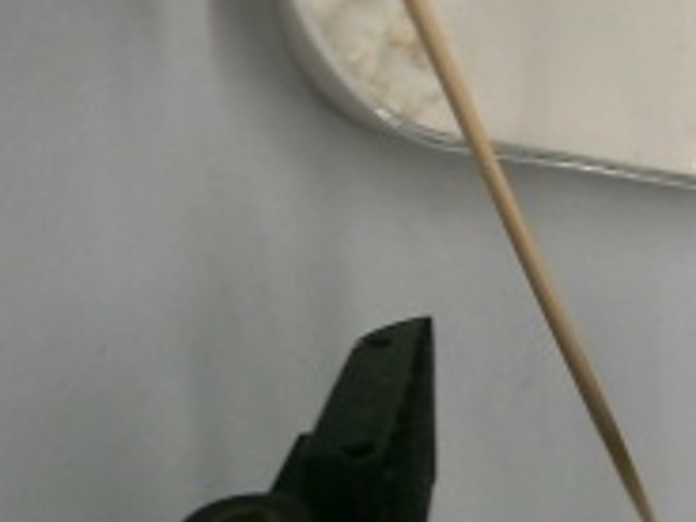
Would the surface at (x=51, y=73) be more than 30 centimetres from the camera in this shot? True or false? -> false
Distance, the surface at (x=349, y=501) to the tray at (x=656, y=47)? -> about 17.4 centimetres
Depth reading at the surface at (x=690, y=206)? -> about 20.8 centimetres
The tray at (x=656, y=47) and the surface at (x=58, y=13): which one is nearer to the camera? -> the surface at (x=58, y=13)
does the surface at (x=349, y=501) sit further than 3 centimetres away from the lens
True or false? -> true
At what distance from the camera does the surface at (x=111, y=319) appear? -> about 13.2 centimetres
